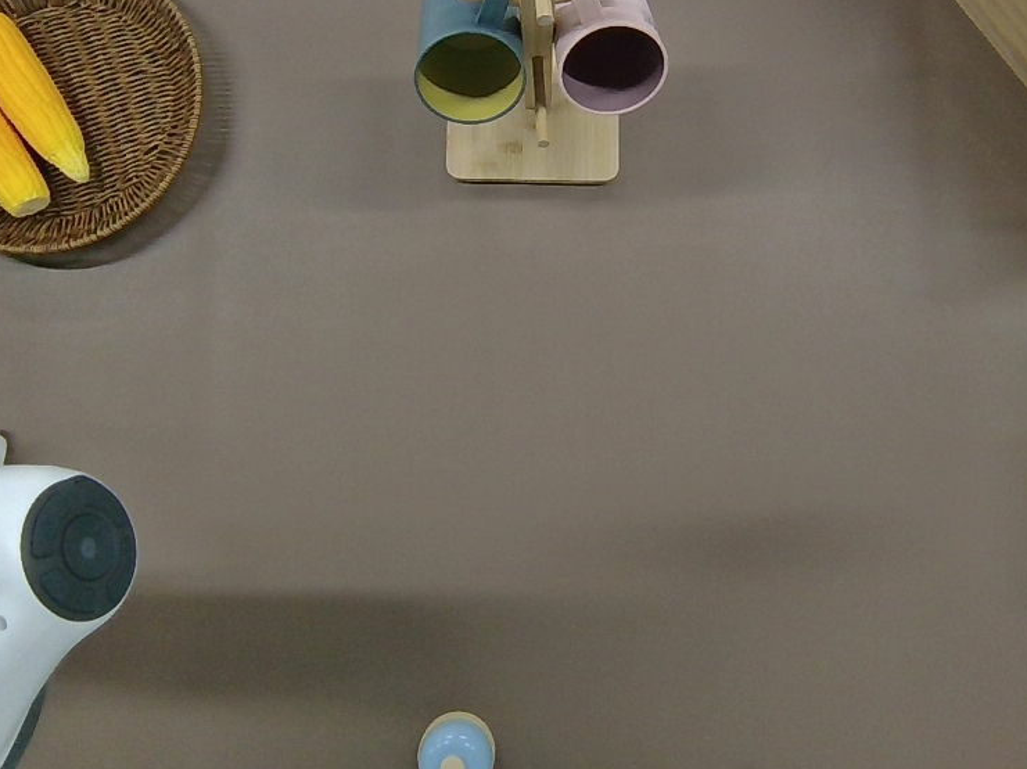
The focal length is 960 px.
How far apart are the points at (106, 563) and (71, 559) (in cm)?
2.2
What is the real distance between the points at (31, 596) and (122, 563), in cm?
4.9
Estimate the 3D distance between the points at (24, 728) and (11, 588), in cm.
8.0
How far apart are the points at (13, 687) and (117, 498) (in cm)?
9.7
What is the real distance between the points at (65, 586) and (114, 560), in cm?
3.1
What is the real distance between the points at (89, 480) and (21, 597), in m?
0.07
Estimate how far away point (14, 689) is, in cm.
45.5
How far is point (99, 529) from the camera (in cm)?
48.8
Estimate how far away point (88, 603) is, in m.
0.47
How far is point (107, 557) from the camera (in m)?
0.49
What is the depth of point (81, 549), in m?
0.47
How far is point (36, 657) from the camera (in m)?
0.46
